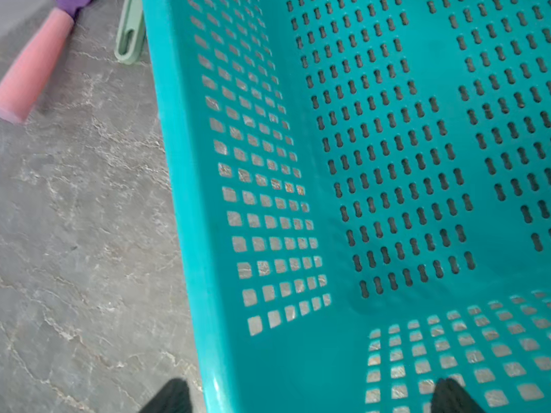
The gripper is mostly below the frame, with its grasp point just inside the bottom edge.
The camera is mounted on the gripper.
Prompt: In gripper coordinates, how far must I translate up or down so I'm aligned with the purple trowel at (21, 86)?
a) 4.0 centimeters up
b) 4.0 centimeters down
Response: a

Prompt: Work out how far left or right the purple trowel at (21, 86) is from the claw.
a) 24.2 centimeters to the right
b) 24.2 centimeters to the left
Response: b

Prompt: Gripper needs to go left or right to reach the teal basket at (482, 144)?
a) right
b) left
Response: a

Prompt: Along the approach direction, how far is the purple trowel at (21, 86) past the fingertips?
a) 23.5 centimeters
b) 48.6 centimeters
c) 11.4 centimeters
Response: a

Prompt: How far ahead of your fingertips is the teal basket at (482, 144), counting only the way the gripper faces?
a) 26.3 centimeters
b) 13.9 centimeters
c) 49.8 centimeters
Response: b

